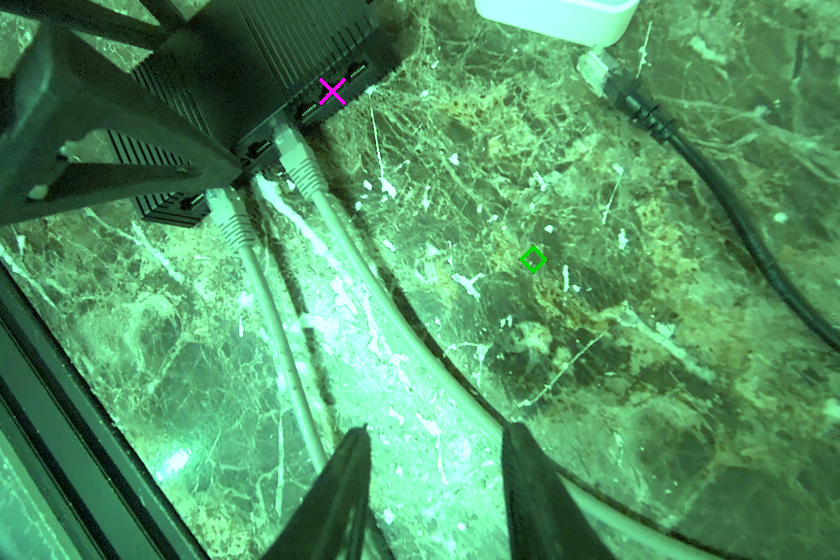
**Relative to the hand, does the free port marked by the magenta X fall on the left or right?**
Left.

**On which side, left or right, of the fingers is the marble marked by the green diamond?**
Right.

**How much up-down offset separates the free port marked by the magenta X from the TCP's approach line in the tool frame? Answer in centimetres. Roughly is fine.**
Up 7cm.

